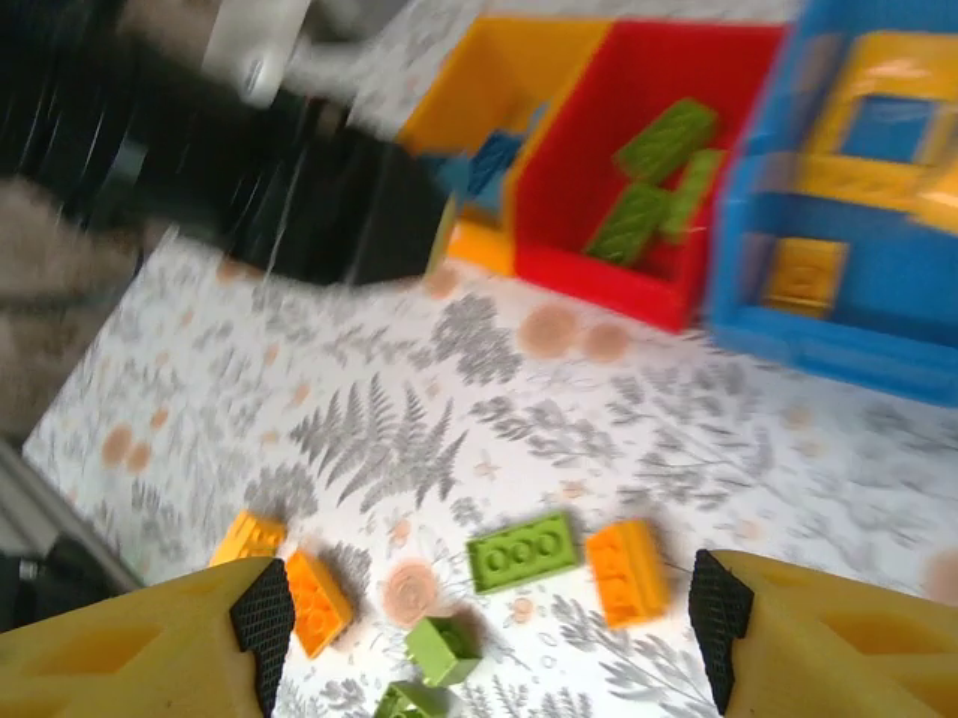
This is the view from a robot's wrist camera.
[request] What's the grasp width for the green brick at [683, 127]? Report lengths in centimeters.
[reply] Approx. 3.5 cm.
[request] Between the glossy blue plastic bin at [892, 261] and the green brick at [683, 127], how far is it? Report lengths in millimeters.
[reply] Approx. 156 mm.
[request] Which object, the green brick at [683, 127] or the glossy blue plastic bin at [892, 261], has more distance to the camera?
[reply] The green brick.
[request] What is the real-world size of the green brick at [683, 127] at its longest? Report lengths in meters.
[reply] Approx. 0.070 m.
